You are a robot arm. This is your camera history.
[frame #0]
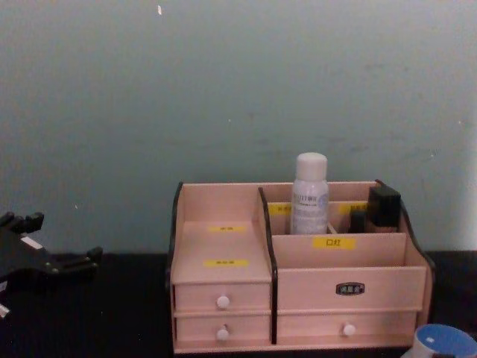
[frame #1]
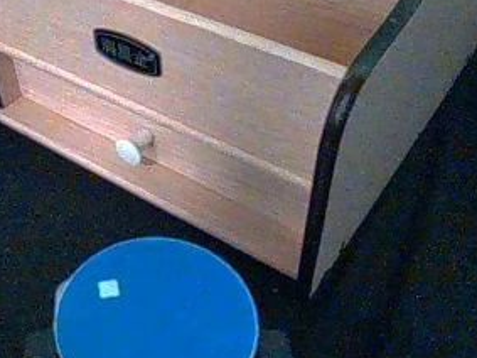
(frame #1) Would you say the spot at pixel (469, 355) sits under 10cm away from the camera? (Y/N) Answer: N
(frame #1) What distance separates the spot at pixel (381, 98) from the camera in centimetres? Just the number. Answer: 21.2
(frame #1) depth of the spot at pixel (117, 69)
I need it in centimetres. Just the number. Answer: 24.5
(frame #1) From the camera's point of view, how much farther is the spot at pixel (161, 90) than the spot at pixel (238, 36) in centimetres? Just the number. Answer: 3.5
